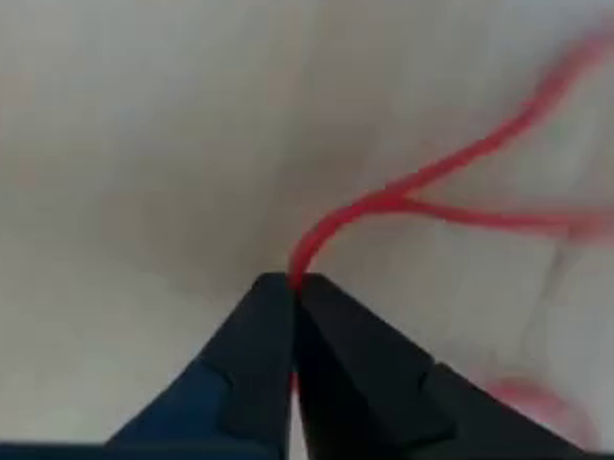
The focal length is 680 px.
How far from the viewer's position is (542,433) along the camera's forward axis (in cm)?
6.5

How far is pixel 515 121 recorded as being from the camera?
0.108 meters

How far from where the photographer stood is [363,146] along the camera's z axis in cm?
10.7

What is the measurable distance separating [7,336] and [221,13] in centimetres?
6.4

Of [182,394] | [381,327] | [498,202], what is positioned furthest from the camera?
[498,202]

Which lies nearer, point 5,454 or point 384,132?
point 5,454

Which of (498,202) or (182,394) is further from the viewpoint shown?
(498,202)

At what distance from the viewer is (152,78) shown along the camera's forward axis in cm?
10.0

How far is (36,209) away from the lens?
0.103m

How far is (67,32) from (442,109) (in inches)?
2.30

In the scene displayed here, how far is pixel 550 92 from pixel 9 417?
10.4 centimetres

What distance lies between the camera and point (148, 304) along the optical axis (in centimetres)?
11.0

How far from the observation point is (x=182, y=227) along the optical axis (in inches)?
4.22

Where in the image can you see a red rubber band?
(577,163)

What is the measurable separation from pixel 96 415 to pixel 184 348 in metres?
0.020

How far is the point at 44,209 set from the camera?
0.340 feet

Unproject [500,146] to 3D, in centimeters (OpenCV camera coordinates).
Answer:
(2.9, -1.3, 10.9)

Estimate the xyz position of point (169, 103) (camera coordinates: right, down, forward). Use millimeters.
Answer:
(-21, -20, 101)
